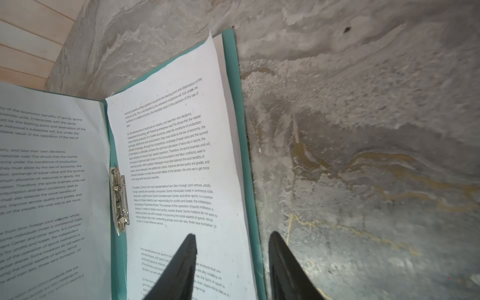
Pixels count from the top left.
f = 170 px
I'm aiming for the top sheet at <176, 155>: left or right from here? Answer: Left.
How far ahead of your fingertips is the top sheet at <176, 155>, counting only the way the gripper faces? Answer: Roughly 112 millimeters.
